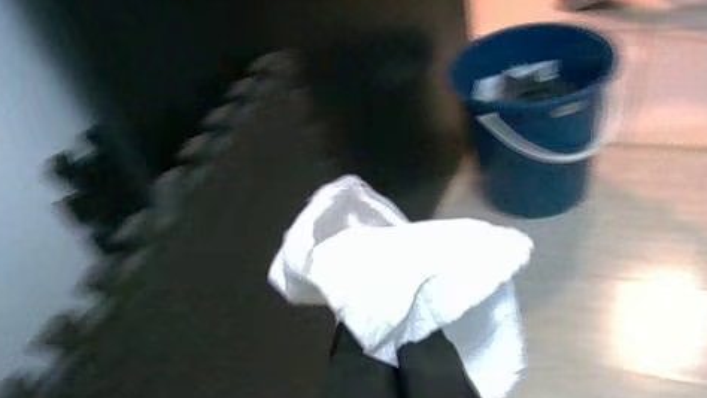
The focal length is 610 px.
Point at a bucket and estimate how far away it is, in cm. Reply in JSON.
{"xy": [537, 145], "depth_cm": 102.0}
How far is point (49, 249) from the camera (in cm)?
60.6
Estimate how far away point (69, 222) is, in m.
0.621
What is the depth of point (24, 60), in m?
0.542
